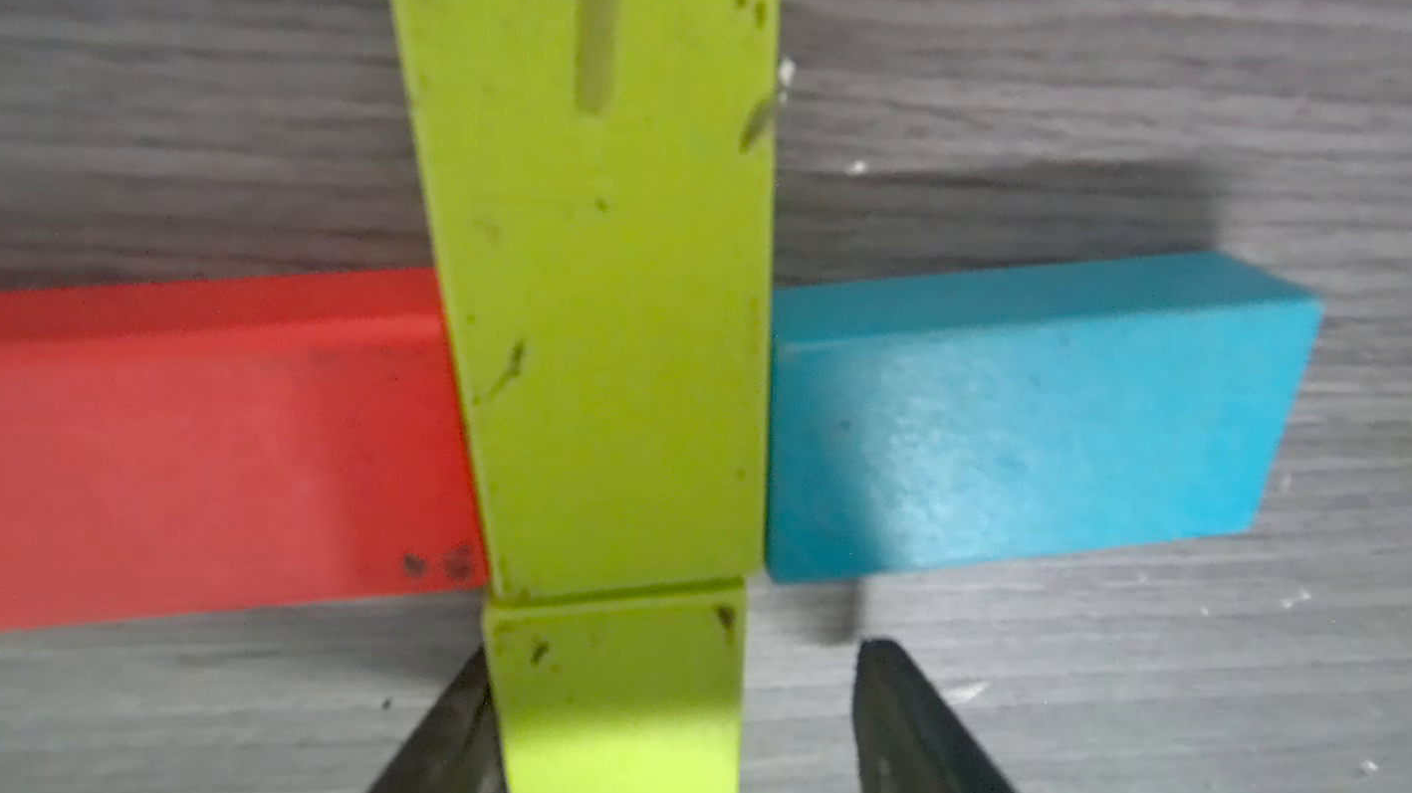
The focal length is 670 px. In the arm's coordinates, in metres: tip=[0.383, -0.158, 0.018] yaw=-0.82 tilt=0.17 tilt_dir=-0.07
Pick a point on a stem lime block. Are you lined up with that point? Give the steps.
Stem lime block: pixel (621, 757)
Spot straight below the gripper: (675, 686)
Error right in the picture ≈ -0.008 m
Error up in the picture ≈ 0.005 m (measured in the arm's xy plane; from this camera angle, the point appears below the landing spot)
Picture right, in the arm's axes = (cos(yaw), sin(yaw)) = (cos(-0.82), sin(-0.82)) = (0.682, -0.731)
Picture up, in the arm's axes = (-sin(yaw), cos(yaw)) = (0.731, 0.682)
Move = error right × picture right + error up × picture up = -0.008 × (0.682, -0.731) + 0.005 × (0.731, 0.682) = (-0.002, 0.009) m
Target = tip + move = (0.383, -0.158) + (-0.002, 0.009) = (0.381, -0.149) m
Distance to move = √((-0.002)² + 0.009²) = 0.009 m
Lined up (within 0.02 m)? 0.009 < 0.02, so yes
